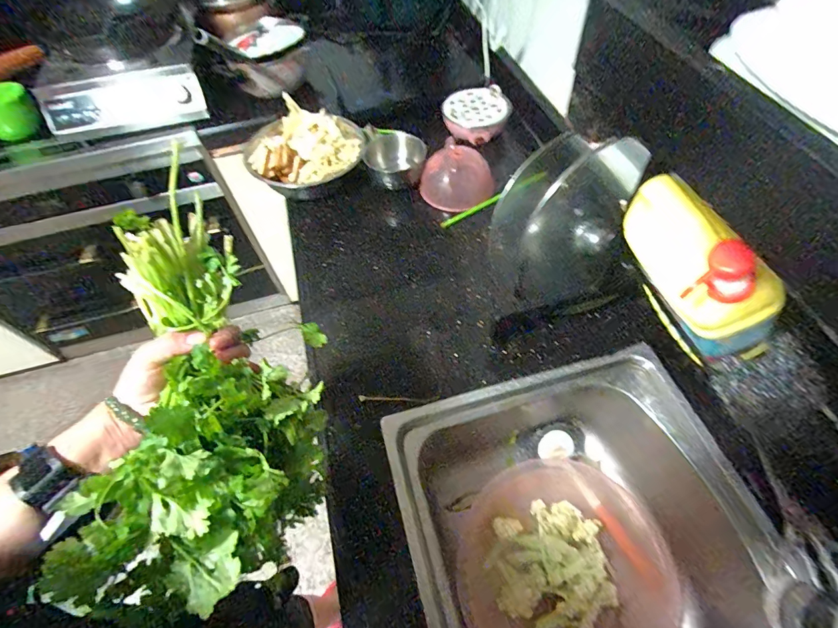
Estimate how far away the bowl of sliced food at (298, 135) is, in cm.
88.9
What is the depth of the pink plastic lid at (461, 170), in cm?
82.5
